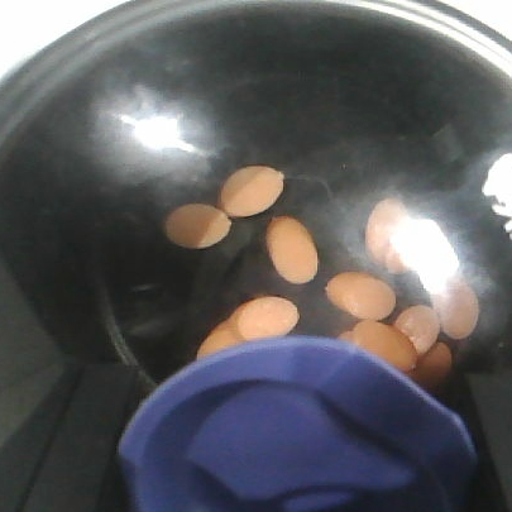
Determine the physical width of the ham at pixel (291, 247). Reply in plain English.
Best guess: 0.7 inches.

Measure the ham at pixel (291, 247) for me, longest side. Reply in plain English.
around 1.1 inches

